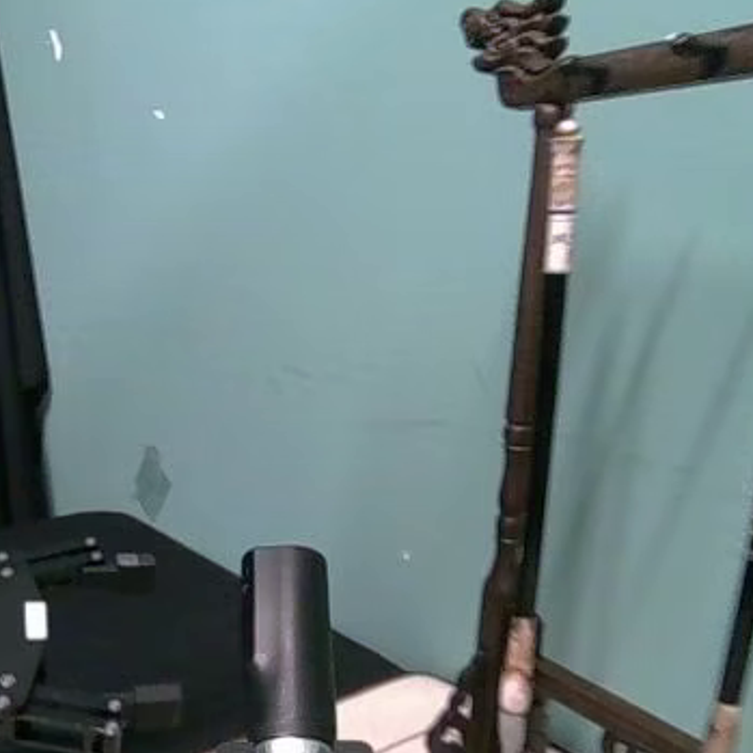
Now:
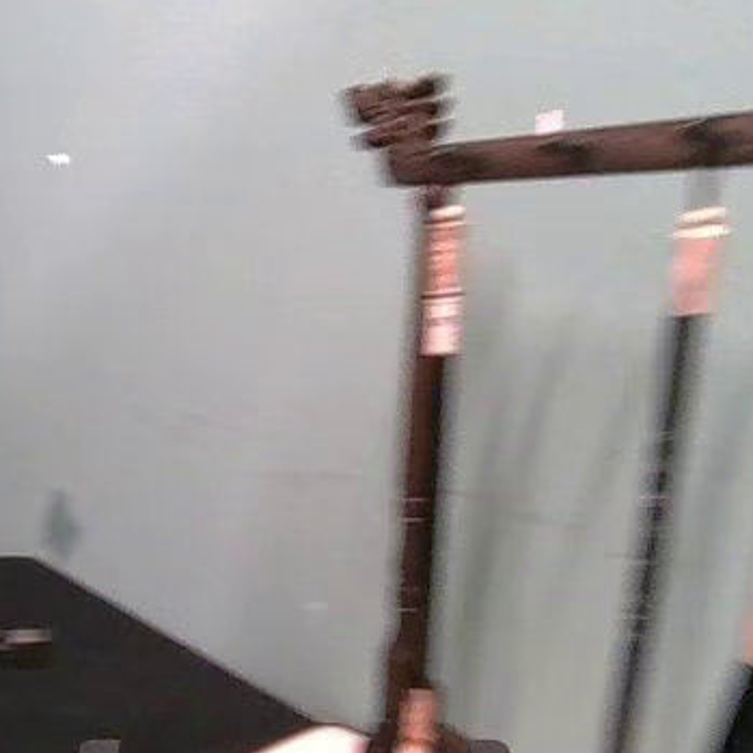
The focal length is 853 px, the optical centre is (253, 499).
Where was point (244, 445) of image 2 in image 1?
[336, 396]
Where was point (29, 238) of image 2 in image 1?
[123, 198]
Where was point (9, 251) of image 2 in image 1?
[104, 212]
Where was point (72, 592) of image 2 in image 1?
[163, 542]
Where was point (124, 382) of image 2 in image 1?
[216, 338]
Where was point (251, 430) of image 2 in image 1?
[343, 381]
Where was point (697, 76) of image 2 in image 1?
hidden
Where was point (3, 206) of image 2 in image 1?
[98, 167]
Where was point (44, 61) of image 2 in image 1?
[141, 20]
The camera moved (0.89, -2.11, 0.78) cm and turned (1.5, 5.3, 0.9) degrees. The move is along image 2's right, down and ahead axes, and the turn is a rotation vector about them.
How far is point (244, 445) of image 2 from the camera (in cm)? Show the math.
Same point in image 1: (336, 396)
Lens distortion: small
With the camera's turn undone = (336, 396) rotated by (-1.5, -5.3, -0.9) degrees = (255, 418)
Shift in y = 418 - 445 = -27 px
Pixels from centre = 418 - 499 = -81 px
Depth = (focal length * move down - pixels from centre * move ahead) / shift = (853 * (-2.11) - (-81) * 0.78) / (-27) = (-1799.83 - (-63.18)) / (-27) = -1736.65 / (-27) = 64.3 cm
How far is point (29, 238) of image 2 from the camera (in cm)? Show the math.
Same point in image 1: (123, 198)
Lens distortion: small
With the camera's turn undone = (123, 198) rotated by (-1.5, -5.3, -0.9) degrees = (38, 220)
Shift in y = 220 - 238 = -18 px
Pixels from centre = 220 - 499 = -279 px
Depth = (focal length * move down - pixels from centre * move ahead) / shift = (853 * (-2.11) - (-279) * 0.78) / (-18) = (-1799.83 - (-217.62)) / (-18) = -1582.21 / (-18) = 87.9 cm
